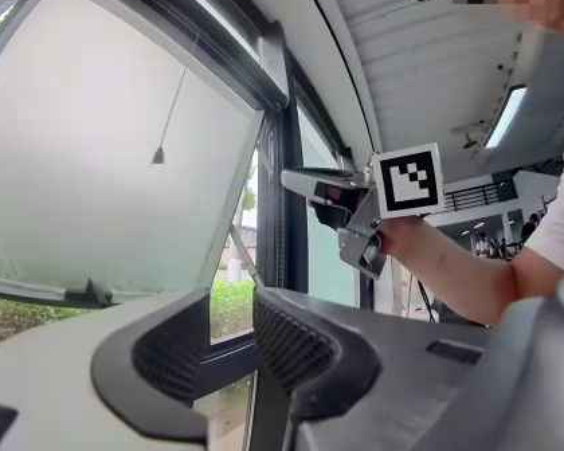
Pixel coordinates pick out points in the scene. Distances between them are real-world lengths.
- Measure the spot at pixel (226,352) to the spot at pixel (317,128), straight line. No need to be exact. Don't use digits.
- one hundred seventy-six centimetres
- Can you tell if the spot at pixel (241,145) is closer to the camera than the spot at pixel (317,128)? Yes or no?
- yes
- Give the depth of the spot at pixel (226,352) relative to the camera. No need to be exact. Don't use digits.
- thirty-seven centimetres
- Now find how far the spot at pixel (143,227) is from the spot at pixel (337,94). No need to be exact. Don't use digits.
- one hundred seventy-eight centimetres
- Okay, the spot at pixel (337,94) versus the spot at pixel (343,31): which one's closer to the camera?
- the spot at pixel (343,31)
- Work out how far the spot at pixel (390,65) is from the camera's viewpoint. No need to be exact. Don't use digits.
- one hundred forty-six centimetres
